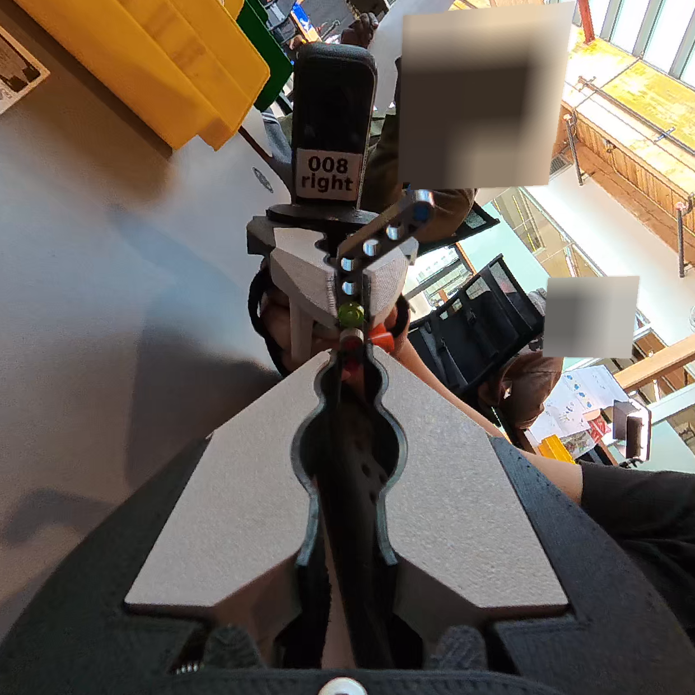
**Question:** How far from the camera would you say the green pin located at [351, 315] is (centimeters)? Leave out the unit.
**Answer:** 14.0

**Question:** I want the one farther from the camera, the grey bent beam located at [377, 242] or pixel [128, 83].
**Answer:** pixel [128, 83]

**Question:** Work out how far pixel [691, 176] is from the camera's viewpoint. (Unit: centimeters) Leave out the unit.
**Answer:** 488.2

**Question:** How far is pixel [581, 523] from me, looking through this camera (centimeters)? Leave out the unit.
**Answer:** 7.3

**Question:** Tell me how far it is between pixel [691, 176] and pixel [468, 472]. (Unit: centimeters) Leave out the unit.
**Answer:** 625.3

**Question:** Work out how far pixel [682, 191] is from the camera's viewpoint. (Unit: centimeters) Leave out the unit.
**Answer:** 478.8

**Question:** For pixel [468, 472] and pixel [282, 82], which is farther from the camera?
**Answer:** pixel [282, 82]

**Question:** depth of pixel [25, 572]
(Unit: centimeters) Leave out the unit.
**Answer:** 12.4

